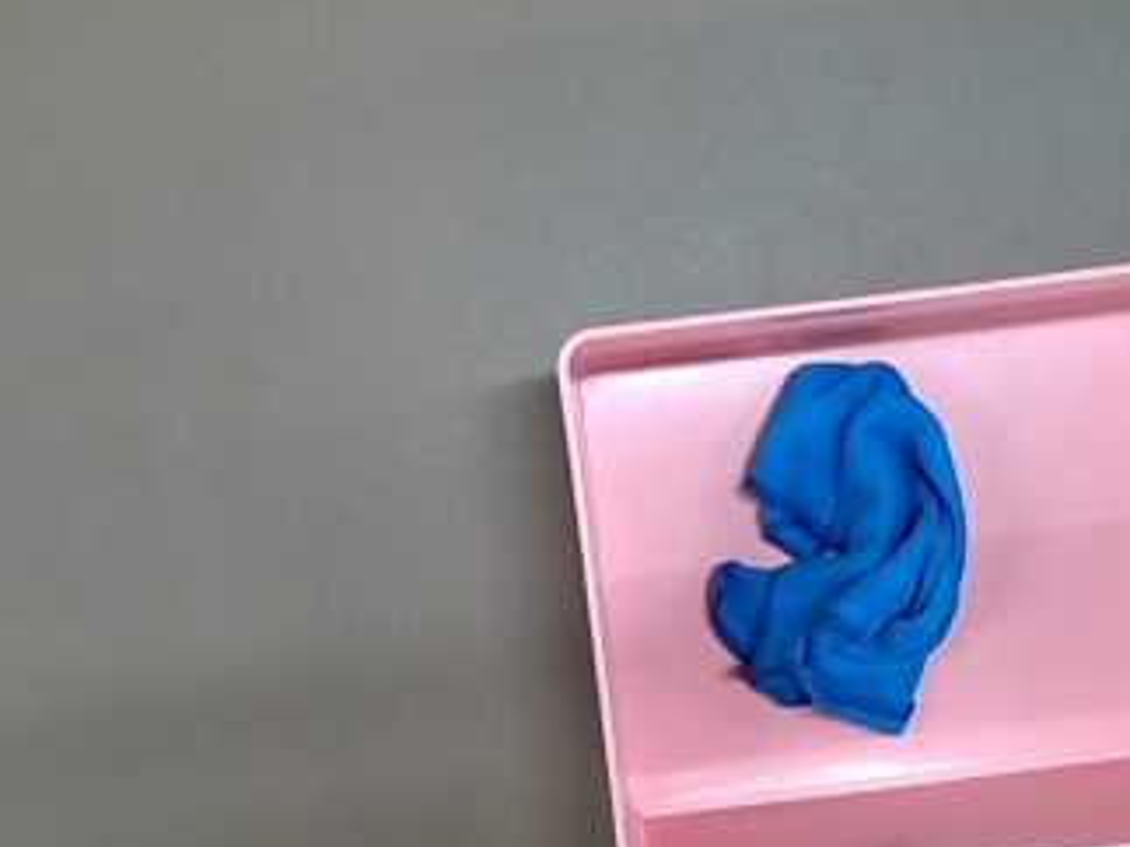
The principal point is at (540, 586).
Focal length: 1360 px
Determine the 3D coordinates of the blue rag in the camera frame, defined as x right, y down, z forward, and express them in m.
(0.138, -0.021, 0.613)
